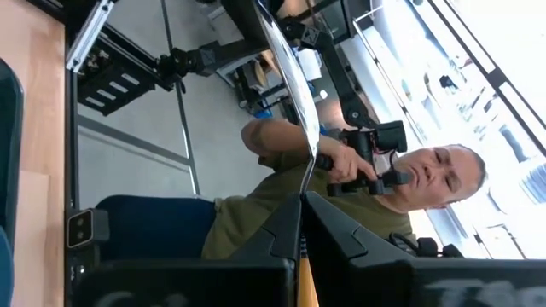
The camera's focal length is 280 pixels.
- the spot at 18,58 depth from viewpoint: 0.43m.
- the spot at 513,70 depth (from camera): 2.96m.
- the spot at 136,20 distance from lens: 2.51m.
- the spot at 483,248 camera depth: 3.34m.
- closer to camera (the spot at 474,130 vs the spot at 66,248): The spot at 66,248.
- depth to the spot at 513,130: 3.08m.
